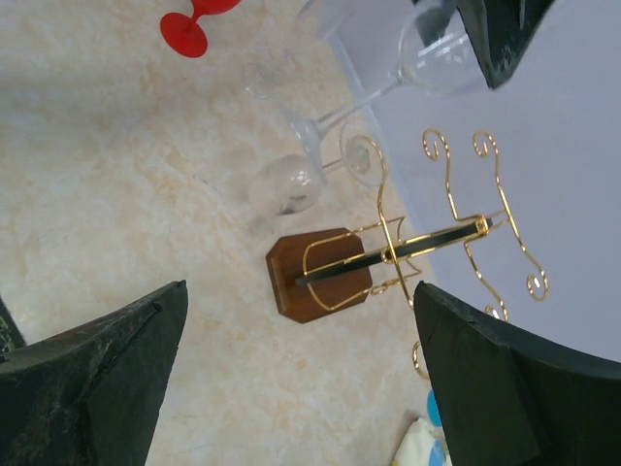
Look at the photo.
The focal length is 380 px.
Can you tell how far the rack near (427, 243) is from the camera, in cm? 39.0
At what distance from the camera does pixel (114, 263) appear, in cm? 44.4
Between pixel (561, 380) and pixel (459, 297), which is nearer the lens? pixel (561, 380)
